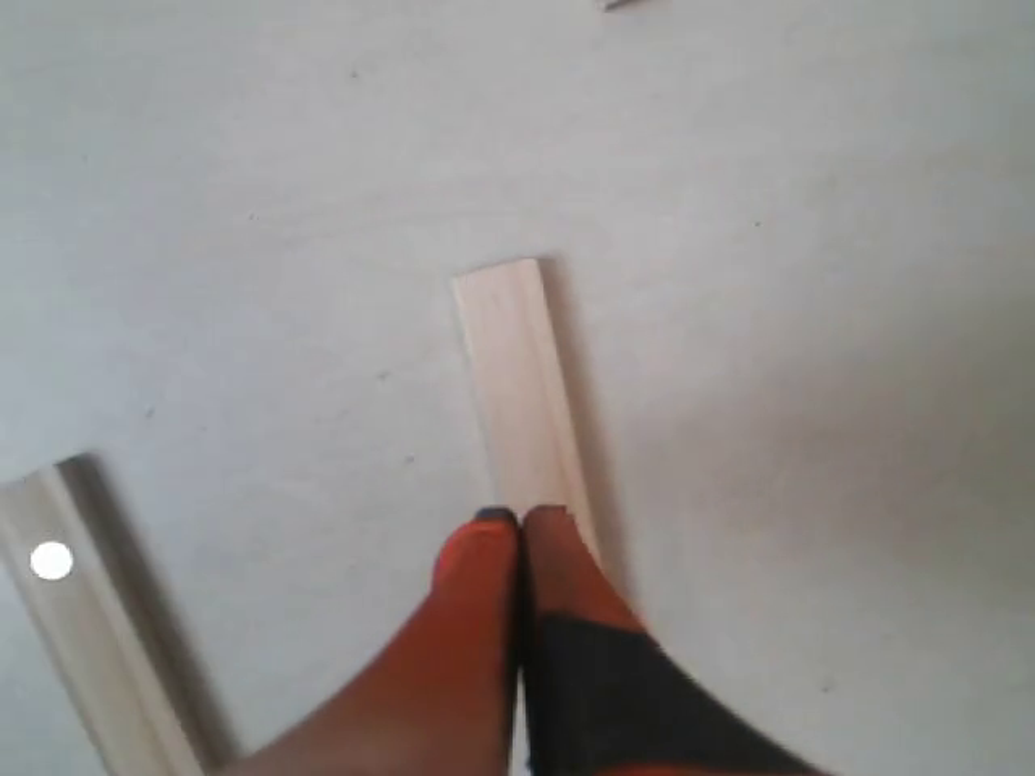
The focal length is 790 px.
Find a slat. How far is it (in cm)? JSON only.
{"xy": [511, 346], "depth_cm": 16.4}
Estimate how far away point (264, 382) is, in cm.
16.2
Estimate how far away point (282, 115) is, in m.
0.16
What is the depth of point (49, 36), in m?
0.15
